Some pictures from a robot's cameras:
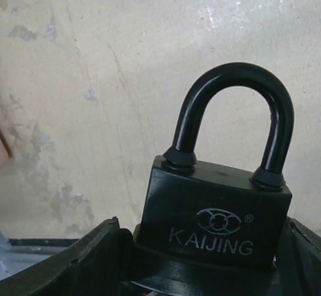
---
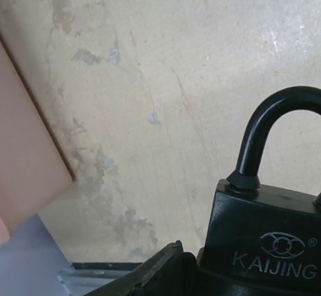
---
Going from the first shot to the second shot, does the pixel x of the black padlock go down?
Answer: no
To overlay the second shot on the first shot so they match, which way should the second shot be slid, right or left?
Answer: left
